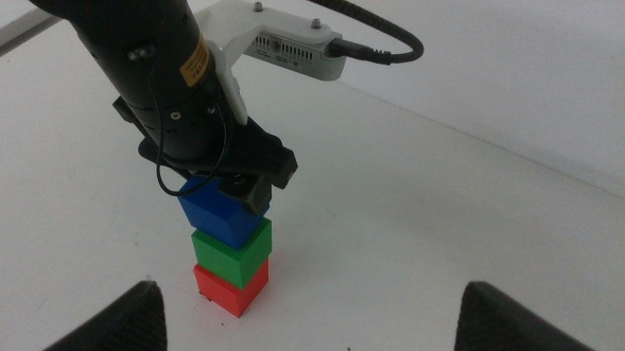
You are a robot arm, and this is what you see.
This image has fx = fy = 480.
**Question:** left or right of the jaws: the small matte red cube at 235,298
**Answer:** left

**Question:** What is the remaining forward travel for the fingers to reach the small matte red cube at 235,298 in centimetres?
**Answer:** 27.4

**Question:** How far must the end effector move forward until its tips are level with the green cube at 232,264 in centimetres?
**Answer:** 25.1

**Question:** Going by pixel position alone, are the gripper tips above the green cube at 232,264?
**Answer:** no

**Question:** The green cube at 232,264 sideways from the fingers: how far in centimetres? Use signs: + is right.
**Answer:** -4.9

